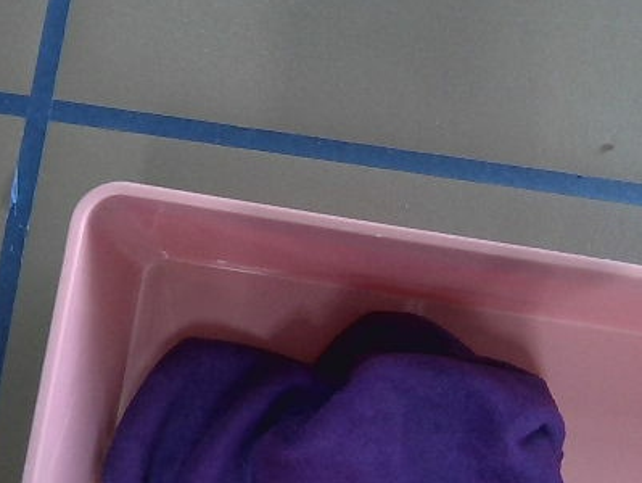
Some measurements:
Check whether the distance from the camera to the spot at (200,216) is below 20 centimeters. Answer: No
Quick one: depth of the spot at (73,168)? Answer: 32.8 centimeters
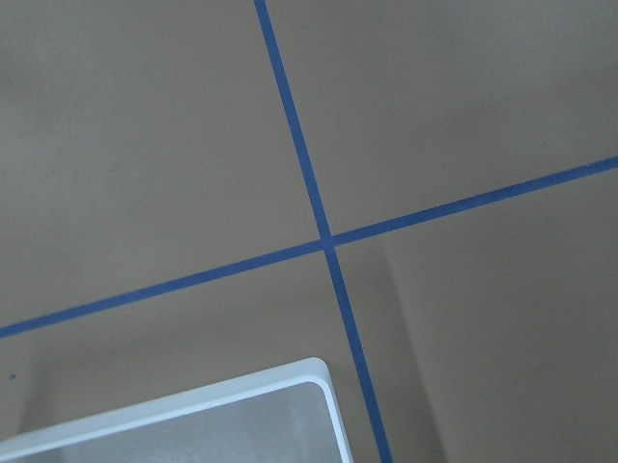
Check whether the distance from the camera to the spot at (530,42) is below 50 centimeters. Answer: Yes
Quick one: depth of the spot at (603,302)? Answer: 37.8 centimeters
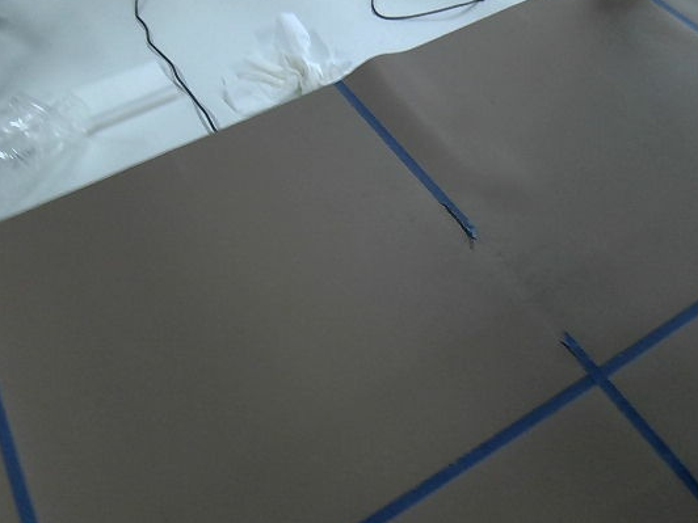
Check whether the distance from the camera to the spot at (236,163) is below 140 centimeters. Answer: Yes
Quick one: depth of the spot at (630,510)? Answer: 42.1 centimeters
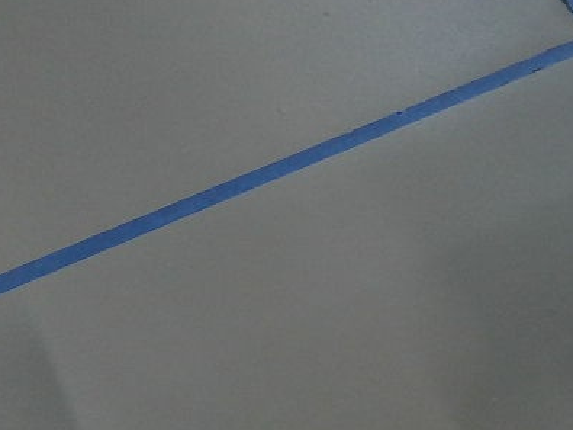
Check whether the distance from the camera to the spot at (412,147) is below 60 centimeters. Answer: Yes
Quick one: depth of the spot at (433,111)? Answer: 38.0 centimeters
